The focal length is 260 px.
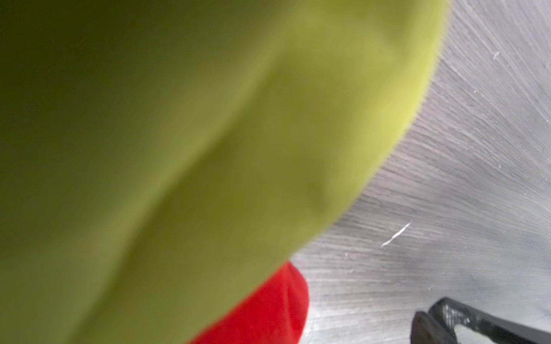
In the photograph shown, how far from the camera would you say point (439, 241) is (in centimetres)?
15.9

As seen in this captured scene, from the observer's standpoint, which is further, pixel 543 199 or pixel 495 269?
pixel 543 199

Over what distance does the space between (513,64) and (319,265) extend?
0.628ft

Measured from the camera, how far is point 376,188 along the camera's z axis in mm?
127

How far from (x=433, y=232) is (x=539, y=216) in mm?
195

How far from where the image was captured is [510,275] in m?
0.225

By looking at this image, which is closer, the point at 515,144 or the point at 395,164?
the point at 395,164

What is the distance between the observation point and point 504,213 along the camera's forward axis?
0.643 feet

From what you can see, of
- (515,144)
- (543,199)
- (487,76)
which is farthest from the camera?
(543,199)

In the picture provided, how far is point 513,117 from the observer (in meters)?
0.174

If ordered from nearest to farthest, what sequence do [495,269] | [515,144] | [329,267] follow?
[329,267]
[515,144]
[495,269]

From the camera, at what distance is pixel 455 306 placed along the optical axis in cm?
13.0

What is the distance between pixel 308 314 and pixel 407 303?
0.267ft

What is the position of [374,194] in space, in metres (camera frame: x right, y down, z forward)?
(0.052, 0.011, 0.127)

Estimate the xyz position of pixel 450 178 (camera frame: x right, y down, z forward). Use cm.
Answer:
(11.6, 0.4, 15.3)

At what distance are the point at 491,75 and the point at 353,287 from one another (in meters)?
0.156

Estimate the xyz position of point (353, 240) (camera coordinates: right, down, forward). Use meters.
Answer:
(0.041, 0.033, 0.127)

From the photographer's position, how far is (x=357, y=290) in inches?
5.30

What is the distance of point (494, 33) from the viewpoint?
0.146 meters

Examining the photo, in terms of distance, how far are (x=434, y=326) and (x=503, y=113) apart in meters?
0.171

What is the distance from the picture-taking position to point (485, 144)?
0.534ft

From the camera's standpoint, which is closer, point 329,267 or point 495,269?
point 329,267

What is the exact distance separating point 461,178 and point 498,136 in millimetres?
49
